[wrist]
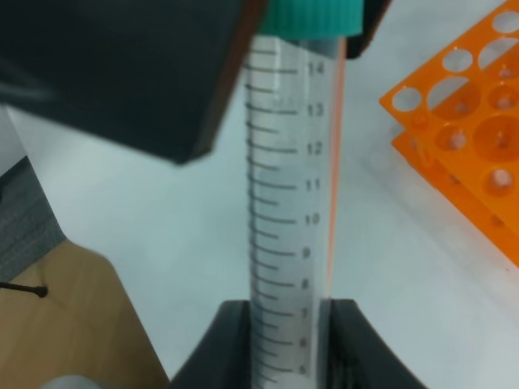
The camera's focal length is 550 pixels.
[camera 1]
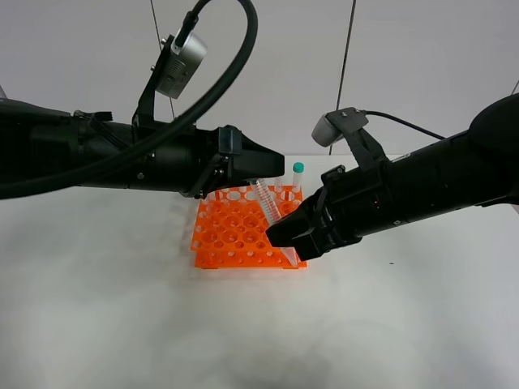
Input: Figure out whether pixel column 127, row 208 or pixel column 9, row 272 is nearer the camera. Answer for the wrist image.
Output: I'd say pixel column 127, row 208.
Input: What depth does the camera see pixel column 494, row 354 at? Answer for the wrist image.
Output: I'd say 0.299 m.
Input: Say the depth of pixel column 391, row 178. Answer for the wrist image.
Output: Roughly 0.357 m.
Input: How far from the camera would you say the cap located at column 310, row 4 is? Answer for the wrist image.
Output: I'd estimate 0.080 m.
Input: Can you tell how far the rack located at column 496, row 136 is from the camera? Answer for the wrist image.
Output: 0.294 m from the camera.
